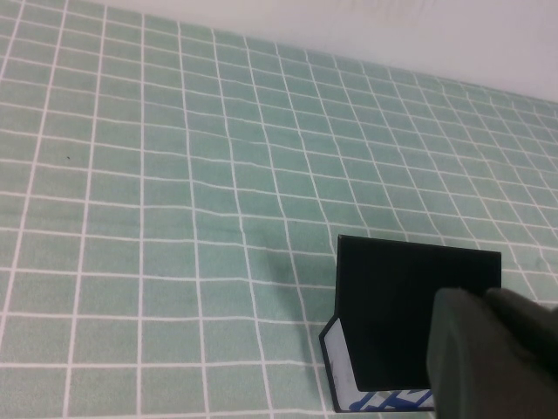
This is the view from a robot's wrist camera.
[request] What's the range from the camera to the case at pixel (410, 315)?
[reply] 416mm
[request] Measure the straight-line distance from the case at pixel (410, 315) to point (391, 331).
[reply] 21mm
[request] What's the distance from my viewpoint to point (37, 380)?
[reply] 366mm
[request] For this image, is the camera closer to point (39, 28) or not, when compared with point (274, 401)? (Y/N)
[reply] N
[request] Now find how far point (184, 56) is from point (39, 28).
[reply] 174mm
[request] how far between point (237, 205) and point (274, 401)
[reply] 206mm
